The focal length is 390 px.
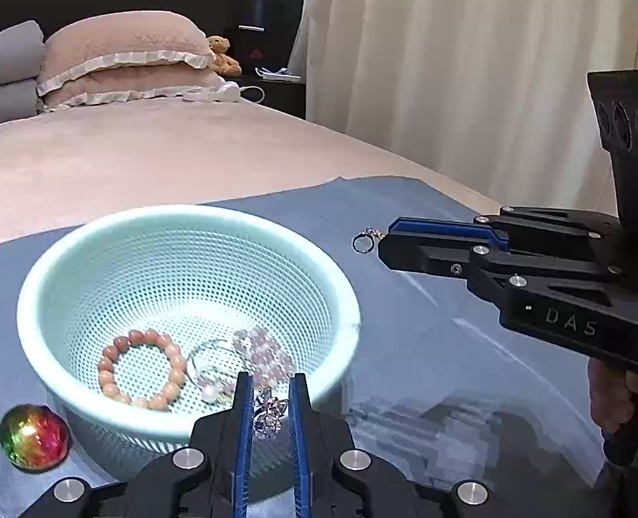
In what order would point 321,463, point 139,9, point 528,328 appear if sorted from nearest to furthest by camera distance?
point 321,463, point 528,328, point 139,9

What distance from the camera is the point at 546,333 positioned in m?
0.12

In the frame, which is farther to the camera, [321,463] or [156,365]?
[156,365]

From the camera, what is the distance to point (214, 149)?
703 mm

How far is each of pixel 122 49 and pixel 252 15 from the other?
0.86m

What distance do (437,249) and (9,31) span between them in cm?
144.2

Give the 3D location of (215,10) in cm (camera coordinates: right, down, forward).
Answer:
(-44.8, -120.9, 153.2)

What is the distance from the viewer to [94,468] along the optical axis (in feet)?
0.57

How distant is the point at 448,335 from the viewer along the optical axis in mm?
358

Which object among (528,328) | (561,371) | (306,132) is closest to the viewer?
(528,328)

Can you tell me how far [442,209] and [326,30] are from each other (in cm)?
130.5

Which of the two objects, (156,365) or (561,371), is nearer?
(156,365)

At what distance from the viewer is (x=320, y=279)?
0.27 metres

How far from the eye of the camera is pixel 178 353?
0.25m

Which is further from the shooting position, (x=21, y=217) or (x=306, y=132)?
(x=306, y=132)

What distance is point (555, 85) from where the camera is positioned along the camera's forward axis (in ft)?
3.12

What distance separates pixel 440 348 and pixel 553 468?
0.509 feet

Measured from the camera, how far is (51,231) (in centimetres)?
35.4

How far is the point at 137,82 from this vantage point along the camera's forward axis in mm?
1164

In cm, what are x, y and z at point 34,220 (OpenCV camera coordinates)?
(-35.0, -5.6, 38.3)

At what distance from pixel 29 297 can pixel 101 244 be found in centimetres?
8.6

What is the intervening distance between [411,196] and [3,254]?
0.61 m

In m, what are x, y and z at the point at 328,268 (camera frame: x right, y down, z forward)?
(0.007, 0.006, 0.270)
